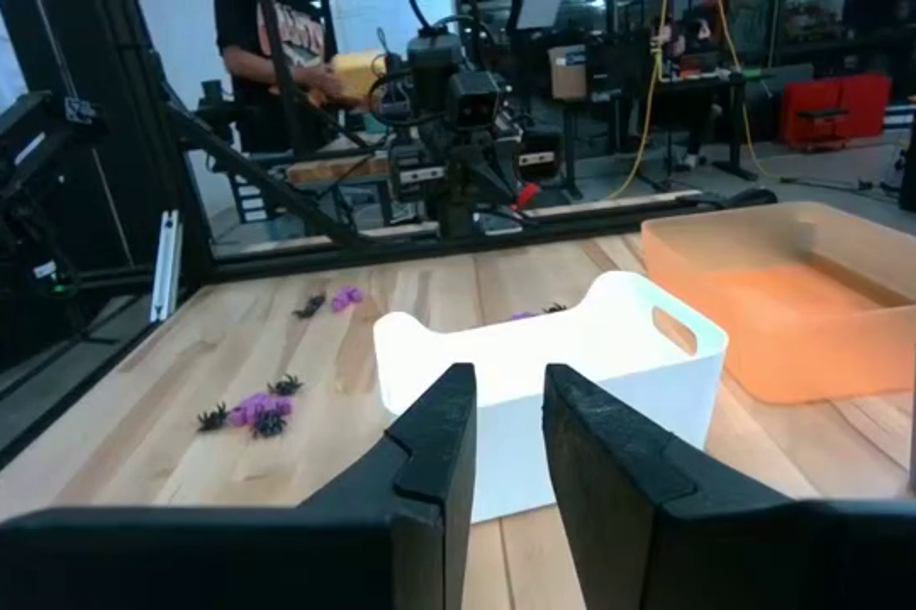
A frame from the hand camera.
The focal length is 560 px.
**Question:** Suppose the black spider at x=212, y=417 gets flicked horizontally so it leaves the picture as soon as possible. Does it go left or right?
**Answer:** left

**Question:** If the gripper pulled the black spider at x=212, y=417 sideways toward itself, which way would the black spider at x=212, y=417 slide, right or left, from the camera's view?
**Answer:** right

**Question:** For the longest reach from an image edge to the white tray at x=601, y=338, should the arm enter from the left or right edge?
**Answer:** left

